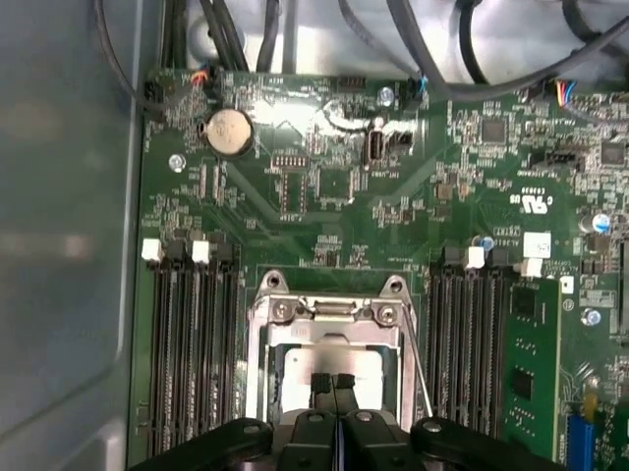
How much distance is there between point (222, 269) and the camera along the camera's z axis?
0.165 m

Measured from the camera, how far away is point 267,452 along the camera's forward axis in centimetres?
10.3

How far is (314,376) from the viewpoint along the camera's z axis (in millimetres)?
164

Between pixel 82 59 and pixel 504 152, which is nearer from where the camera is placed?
pixel 82 59

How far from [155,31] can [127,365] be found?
15.7 cm

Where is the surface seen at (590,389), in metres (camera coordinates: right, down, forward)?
(0.129, 0.070, 0.179)

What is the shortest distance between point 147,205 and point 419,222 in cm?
12.4

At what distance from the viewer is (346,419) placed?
0.375 ft

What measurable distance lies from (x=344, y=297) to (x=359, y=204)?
0.141 ft

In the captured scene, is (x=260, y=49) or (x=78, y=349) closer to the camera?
(x=78, y=349)

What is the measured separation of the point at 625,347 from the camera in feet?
0.592

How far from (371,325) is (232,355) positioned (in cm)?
6.3

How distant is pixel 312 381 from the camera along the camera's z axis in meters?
0.163

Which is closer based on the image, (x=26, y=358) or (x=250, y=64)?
(x=26, y=358)

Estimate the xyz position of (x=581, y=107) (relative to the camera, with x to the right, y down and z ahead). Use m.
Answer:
(0.128, -0.063, 0.183)

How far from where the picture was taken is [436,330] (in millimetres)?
177

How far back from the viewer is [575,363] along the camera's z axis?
0.589ft

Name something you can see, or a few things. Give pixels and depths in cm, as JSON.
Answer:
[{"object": "cpu", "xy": [371, 371], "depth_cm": 16.9}, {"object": "lever rod", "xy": [418, 371], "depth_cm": 17.6}]
